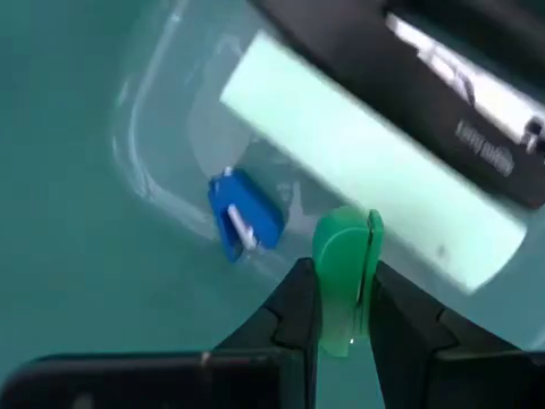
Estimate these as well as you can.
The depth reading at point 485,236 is 11.0 centimetres.
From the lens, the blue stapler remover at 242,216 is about 16.6 centimetres away.
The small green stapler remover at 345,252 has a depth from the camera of 8.8 centimetres.
